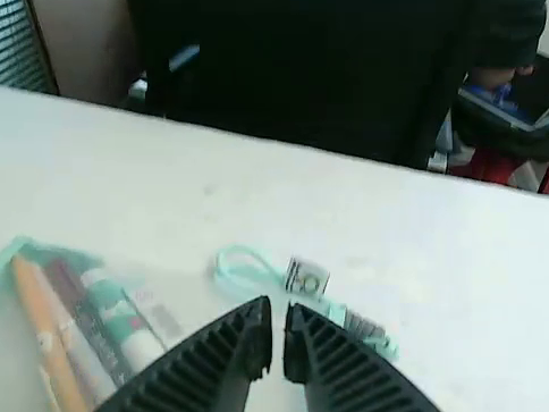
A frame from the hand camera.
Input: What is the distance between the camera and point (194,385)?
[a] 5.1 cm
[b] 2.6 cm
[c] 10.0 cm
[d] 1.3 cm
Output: c
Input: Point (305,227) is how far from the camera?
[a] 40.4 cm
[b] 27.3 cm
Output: a
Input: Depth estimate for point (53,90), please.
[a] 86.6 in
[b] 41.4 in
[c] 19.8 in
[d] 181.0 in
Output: b
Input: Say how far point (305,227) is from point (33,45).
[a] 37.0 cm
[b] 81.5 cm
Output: b
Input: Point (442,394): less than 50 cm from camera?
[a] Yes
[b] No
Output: a
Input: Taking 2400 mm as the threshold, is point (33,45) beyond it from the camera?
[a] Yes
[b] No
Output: b
